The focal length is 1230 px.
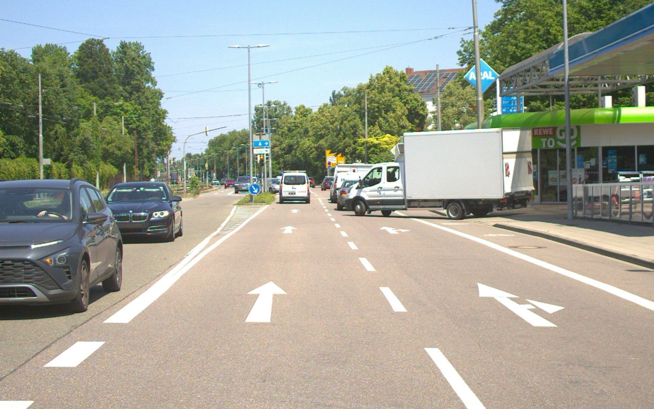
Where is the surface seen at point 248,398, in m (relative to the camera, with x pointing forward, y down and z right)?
(8.41, 1.32, -0.53)

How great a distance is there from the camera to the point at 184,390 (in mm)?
8650

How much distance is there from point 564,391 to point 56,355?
4.14 meters

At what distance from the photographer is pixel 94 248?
1348cm

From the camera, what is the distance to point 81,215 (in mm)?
14816

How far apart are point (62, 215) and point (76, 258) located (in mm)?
1588

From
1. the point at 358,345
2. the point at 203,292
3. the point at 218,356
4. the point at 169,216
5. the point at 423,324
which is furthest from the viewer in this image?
the point at 169,216

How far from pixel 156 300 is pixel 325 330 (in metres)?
3.40

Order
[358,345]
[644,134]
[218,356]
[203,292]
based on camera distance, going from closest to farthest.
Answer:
[218,356] → [358,345] → [203,292] → [644,134]

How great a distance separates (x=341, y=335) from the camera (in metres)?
11.7

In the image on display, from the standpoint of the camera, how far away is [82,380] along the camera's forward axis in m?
8.97

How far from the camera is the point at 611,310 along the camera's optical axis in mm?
14432

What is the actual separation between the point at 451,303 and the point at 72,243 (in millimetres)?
4637

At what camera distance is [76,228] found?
540 inches

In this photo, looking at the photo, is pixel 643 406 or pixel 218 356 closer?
pixel 643 406

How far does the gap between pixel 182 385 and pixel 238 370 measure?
0.71 metres

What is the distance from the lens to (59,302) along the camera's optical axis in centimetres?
1300

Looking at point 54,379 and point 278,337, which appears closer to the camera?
point 54,379

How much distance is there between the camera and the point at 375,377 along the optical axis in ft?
30.7

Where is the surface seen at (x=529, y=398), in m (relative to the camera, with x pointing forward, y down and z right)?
(8.57, 1.34, 1.41)

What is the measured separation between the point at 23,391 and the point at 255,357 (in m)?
2.19

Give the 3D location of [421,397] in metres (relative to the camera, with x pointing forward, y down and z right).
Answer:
(8.50, 1.32, 0.65)

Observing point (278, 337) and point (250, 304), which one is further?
point (250, 304)
